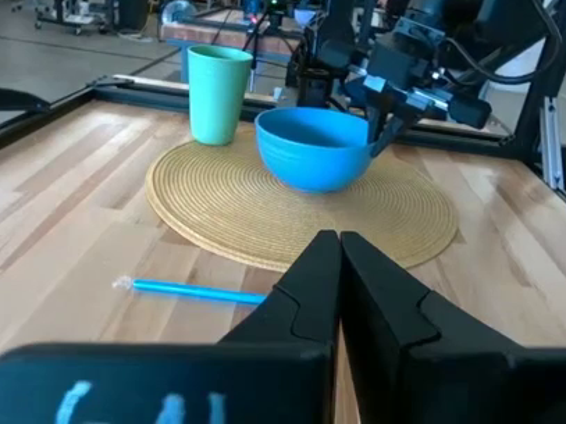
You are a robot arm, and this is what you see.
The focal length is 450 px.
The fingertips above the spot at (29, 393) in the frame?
Yes.
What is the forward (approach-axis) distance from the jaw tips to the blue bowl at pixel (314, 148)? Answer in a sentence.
The gripper's remaining advance to be level with the blue bowl at pixel (314, 148) is 373 mm.
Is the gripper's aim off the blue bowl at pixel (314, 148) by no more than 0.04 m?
no
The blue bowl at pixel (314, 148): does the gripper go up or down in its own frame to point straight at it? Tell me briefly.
Shift down.
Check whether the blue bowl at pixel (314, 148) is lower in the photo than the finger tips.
No.
